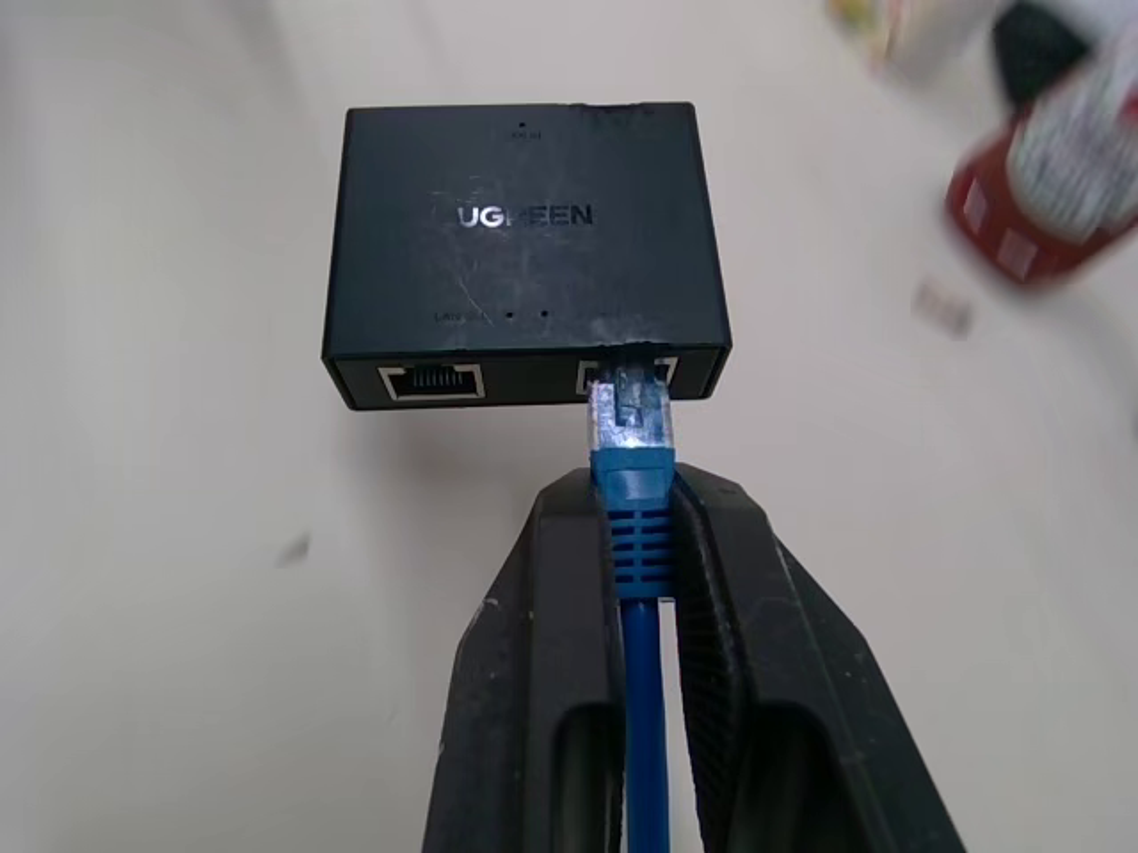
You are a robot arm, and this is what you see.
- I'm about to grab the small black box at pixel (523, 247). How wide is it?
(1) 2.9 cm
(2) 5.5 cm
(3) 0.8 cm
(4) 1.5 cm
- (2) 5.5 cm
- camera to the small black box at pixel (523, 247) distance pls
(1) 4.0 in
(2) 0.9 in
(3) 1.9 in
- (1) 4.0 in
